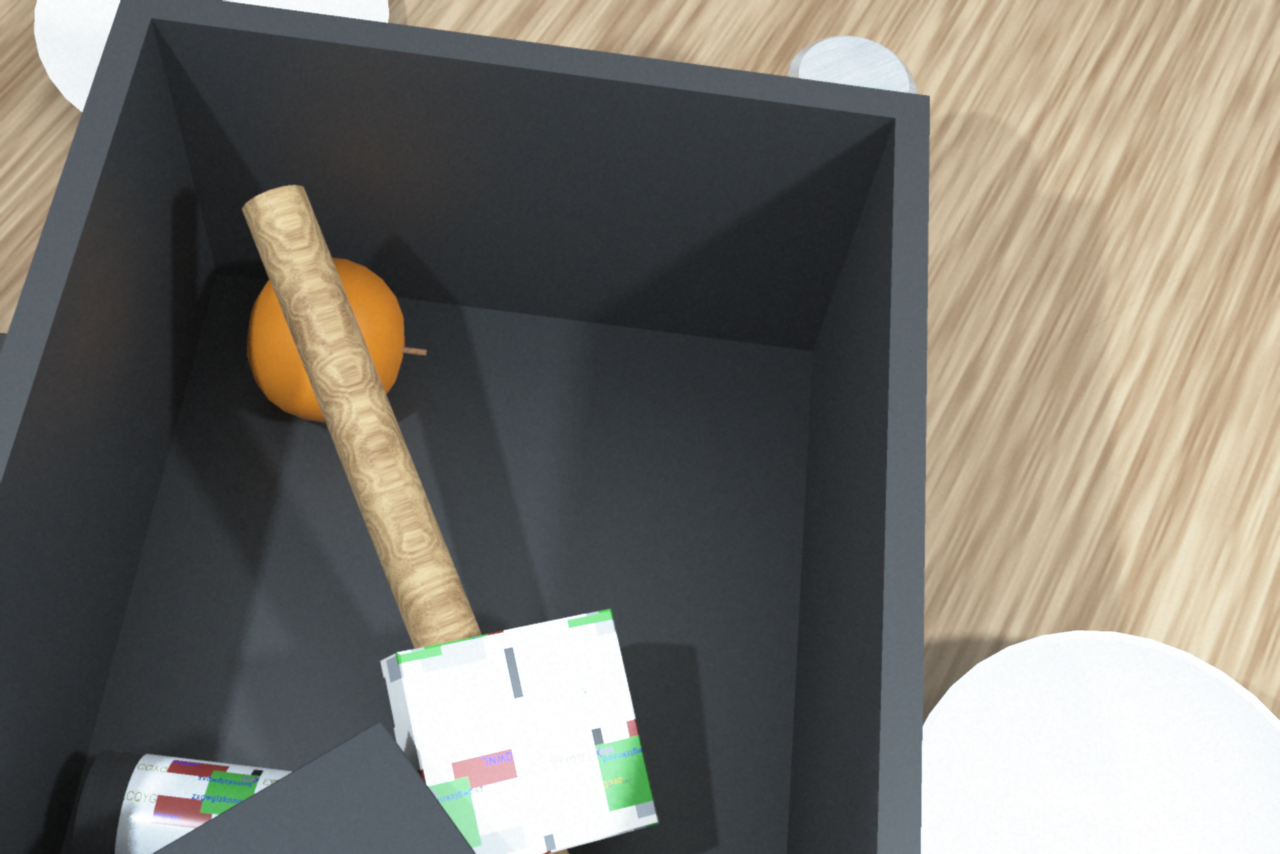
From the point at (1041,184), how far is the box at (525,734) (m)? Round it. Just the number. 0.41
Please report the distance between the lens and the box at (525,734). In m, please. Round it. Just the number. 0.57
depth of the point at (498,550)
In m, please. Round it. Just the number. 0.68
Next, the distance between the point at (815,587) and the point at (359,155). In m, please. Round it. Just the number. 0.25
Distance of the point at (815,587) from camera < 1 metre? yes
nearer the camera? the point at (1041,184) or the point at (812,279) point at (812,279)
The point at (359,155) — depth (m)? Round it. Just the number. 0.64
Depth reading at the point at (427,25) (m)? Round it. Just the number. 0.81
